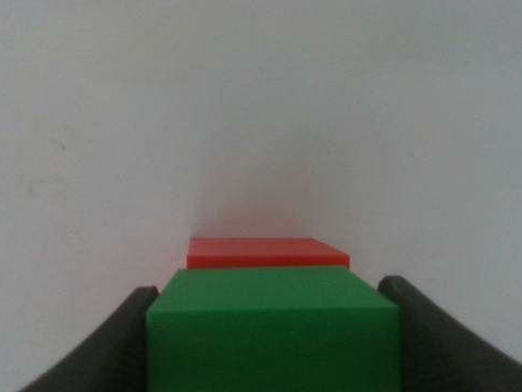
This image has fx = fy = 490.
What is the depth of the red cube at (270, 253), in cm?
18.4
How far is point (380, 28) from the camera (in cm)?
19.9
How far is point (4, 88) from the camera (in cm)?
18.4
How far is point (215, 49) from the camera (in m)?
0.191
